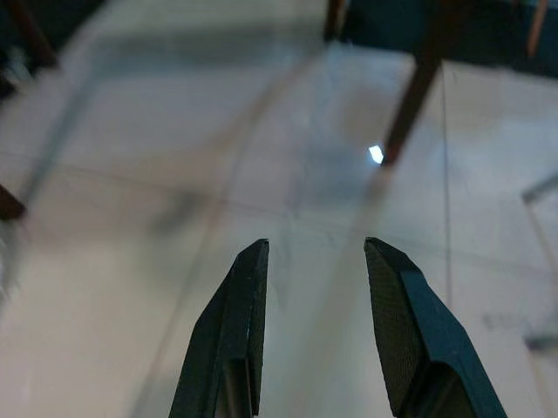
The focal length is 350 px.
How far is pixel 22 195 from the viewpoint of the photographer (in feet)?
2.816

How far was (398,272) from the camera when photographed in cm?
8.5

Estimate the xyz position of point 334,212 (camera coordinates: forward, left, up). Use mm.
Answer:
(842, -130, -20)

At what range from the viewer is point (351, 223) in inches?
32.67

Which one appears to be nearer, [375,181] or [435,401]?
[435,401]

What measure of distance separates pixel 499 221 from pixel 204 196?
72.1cm

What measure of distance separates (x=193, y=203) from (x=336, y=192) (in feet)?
1.159

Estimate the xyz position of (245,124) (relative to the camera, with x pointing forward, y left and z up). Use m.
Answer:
(0.991, 0.097, 0.225)

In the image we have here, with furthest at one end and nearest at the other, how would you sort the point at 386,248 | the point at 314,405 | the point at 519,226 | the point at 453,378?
the point at 519,226 → the point at 314,405 → the point at 386,248 → the point at 453,378

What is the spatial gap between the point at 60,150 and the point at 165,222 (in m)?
0.381

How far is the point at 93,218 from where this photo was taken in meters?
0.832

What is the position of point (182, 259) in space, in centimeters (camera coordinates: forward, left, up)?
(78.0, 21.6, -12.1)

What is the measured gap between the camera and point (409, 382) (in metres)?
0.073

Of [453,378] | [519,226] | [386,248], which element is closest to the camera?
[453,378]

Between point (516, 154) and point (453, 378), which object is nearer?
point (453, 378)

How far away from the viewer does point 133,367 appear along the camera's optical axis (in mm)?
646

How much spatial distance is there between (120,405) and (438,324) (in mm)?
703

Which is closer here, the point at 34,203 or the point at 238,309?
the point at 238,309

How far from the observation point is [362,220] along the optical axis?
0.834 m

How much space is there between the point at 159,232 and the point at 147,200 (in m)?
0.098

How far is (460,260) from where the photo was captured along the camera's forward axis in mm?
796

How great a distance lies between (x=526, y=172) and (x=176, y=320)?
37.15 inches

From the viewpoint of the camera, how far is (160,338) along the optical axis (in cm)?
67.8
